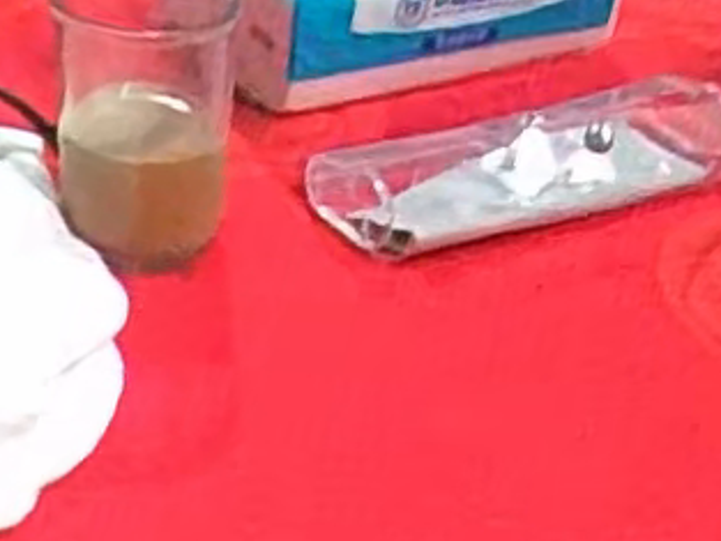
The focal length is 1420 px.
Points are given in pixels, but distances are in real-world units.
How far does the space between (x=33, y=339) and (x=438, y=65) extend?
225 mm

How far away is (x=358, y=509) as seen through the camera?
1.138ft

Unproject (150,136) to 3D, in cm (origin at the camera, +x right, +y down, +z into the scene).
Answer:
(-6.1, -3.9, 41.4)

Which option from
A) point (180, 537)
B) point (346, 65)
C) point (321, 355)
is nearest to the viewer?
point (180, 537)

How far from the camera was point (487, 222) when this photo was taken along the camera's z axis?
44.6cm

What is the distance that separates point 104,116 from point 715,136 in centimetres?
21.2

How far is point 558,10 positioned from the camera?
537 millimetres

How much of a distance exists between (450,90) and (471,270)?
0.126m

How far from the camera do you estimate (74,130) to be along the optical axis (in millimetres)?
408

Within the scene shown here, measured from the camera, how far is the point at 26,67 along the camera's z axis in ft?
1.715

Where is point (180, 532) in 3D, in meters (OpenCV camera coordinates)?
(-0.043, 0.063, 0.340)

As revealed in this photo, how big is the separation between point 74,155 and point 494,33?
0.190 m

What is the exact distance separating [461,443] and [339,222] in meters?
0.109

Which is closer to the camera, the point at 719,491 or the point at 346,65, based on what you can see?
the point at 719,491

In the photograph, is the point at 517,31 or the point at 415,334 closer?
the point at 415,334

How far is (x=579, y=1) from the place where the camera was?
1.766ft

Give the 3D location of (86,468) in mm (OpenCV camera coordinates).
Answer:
(-68, 49, 350)

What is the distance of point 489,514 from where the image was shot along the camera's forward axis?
0.343m

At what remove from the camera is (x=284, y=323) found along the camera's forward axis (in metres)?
0.408

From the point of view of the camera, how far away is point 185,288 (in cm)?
42.0

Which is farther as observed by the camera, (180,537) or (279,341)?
(279,341)

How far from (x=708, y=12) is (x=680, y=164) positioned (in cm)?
14.9

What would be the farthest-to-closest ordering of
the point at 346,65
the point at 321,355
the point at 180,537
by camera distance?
1. the point at 346,65
2. the point at 321,355
3. the point at 180,537
